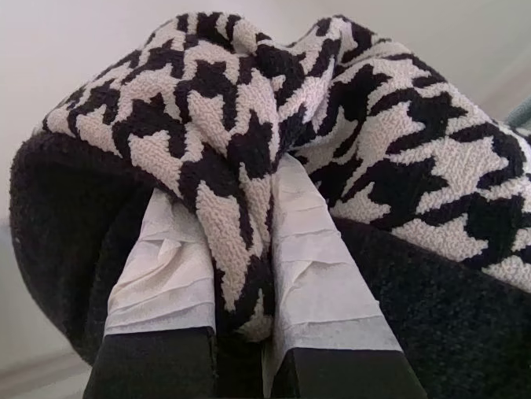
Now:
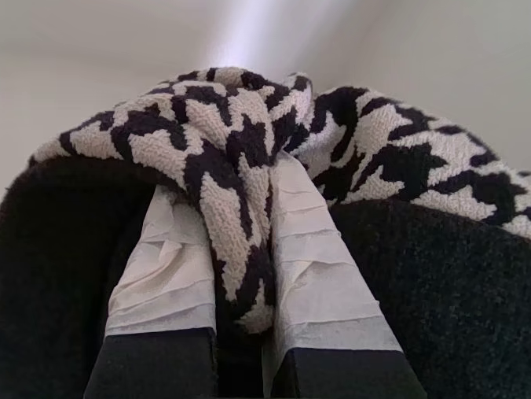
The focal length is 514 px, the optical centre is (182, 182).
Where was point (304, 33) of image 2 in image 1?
out of view
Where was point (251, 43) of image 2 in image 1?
out of view
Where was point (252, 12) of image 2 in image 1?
out of view
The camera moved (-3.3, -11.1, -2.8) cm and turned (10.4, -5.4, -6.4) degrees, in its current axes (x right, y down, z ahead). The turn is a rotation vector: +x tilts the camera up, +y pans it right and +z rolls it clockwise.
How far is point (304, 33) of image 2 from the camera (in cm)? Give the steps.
In image 1: out of view, so can't triangulate
Depth ≈ 80.2 cm
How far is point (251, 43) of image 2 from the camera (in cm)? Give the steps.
In image 1: out of view, so can't triangulate
Depth ≈ 78.0 cm
